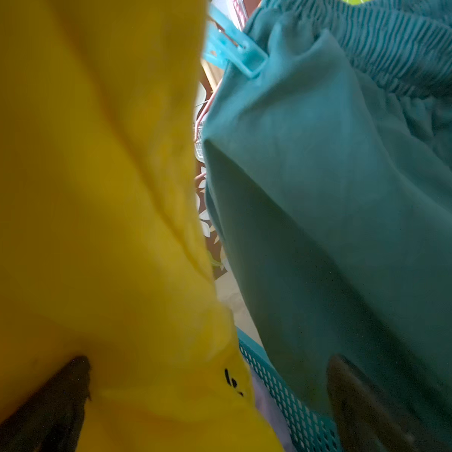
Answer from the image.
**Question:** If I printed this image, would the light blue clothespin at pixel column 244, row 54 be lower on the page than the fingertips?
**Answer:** no

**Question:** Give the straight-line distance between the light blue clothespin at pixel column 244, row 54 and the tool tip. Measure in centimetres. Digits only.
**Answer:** 13.5

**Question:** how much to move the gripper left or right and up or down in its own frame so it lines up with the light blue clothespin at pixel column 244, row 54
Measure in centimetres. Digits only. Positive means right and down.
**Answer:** 1.7, -10.3

